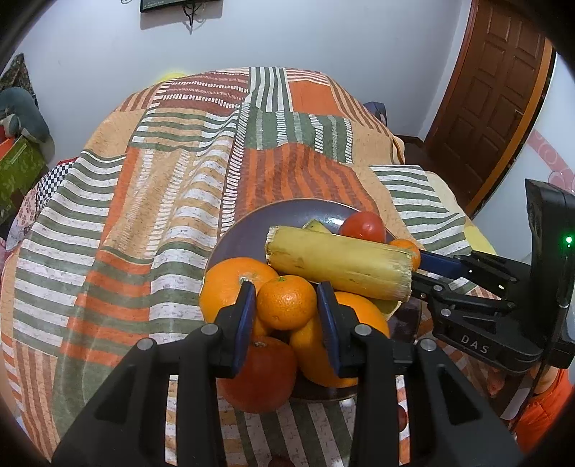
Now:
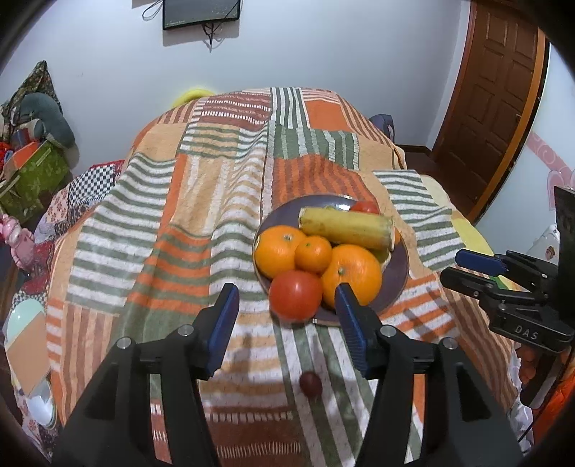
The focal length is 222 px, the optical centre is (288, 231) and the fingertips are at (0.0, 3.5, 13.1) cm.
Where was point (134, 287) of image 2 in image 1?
[67, 333]
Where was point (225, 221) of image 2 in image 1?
[167, 244]
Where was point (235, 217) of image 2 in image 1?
[180, 239]
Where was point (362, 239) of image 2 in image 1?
[364, 286]
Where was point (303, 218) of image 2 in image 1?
[272, 246]
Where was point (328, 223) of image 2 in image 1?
[311, 257]
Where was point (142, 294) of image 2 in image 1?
[73, 344]
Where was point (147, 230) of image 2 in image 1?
[85, 251]
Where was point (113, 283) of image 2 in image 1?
[52, 320]
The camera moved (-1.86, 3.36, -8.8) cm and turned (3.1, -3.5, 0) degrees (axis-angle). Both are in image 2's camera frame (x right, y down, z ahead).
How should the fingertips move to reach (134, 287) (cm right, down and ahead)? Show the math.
In image 1: (67, 333)
Lens distortion: too large to triangulate
Depth by eye ≈ 19.1 cm
Right of the camera ≈ -16.6 cm
Down from the camera ≈ 6.0 cm
Offset = (right, down, depth) - fingertips = (-16.6, 6.0, 19.1) - (0.0, 3.5, 13.1) = (-16.6, 2.5, 6.0) cm
Between the fingers? no
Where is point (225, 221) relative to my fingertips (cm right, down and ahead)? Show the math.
In image 1: (167, 244)
Lens distortion: too large to triangulate
Depth by eye ≈ 27.2 cm
Right of the camera ≈ -8.0 cm
Down from the camera ≈ -1.3 cm
Offset = (right, down, depth) - fingertips = (-8.0, -1.3, 27.2) - (0.0, 3.5, 13.1) = (-8.0, -4.8, 14.1) cm
Between the fingers? no
